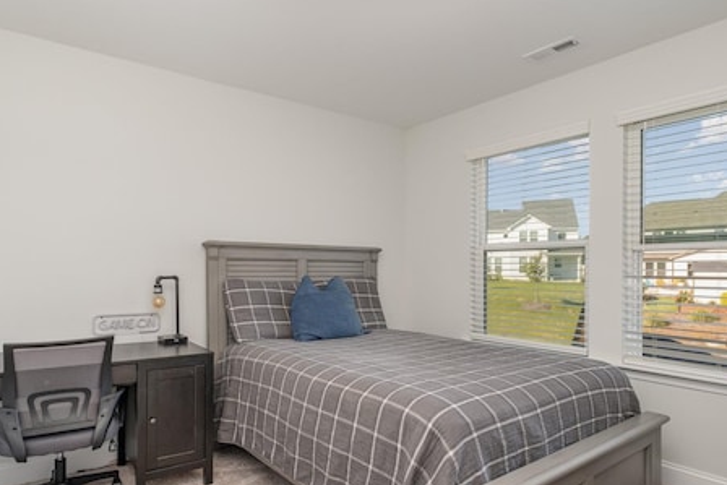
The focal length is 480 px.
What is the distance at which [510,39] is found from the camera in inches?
110

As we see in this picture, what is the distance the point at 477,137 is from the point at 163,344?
9.00 ft

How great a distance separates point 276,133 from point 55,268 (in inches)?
70.5

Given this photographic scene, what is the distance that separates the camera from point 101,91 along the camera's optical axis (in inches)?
113

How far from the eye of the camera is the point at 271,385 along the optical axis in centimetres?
252

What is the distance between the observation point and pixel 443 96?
3.66 m

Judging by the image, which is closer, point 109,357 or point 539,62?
point 109,357

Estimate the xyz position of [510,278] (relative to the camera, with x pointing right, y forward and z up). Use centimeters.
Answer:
(109, 363, -28)

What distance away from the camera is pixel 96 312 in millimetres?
2744

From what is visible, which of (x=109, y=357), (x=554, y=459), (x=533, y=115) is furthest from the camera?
(x=533, y=115)

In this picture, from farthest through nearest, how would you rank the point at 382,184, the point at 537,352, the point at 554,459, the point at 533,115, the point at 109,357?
the point at 382,184 → the point at 533,115 → the point at 537,352 → the point at 109,357 → the point at 554,459

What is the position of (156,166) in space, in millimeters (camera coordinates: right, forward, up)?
(-1351, 3047, 490)

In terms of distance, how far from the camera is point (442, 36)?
9.02 feet

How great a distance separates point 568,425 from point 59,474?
240cm

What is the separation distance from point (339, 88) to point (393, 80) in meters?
0.40

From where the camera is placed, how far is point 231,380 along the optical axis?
2.87 metres

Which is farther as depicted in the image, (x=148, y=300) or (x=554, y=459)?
(x=148, y=300)

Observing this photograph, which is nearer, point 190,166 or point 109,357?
point 109,357

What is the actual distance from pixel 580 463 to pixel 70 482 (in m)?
2.39

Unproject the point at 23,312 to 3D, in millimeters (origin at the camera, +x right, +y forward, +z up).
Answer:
(-1898, 2518, -391)

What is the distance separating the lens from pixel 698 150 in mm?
2760

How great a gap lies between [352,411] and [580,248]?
2055 mm

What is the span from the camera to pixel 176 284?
10.0 ft
